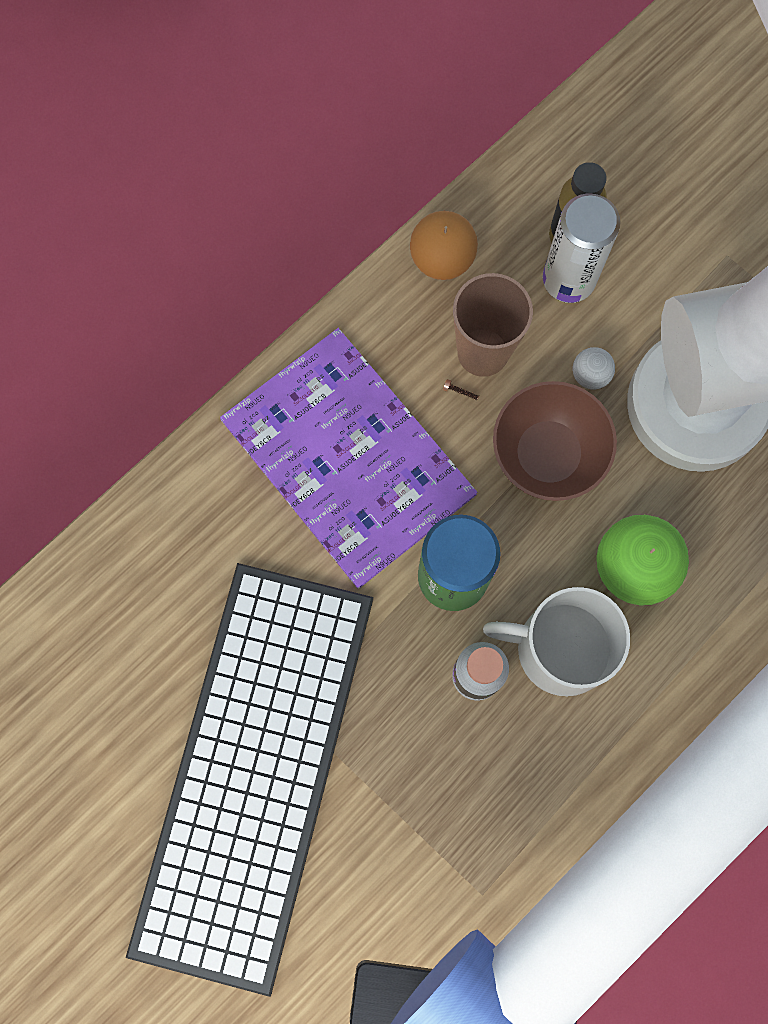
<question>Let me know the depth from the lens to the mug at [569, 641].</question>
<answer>approx. 117.7 centimeters</answer>
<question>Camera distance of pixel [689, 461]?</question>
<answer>approx. 118.7 centimeters</answer>
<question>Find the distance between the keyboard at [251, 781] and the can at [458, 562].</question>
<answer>approx. 27.5 centimeters</answer>
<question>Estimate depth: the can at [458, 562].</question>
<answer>approx. 107.3 centimeters</answer>
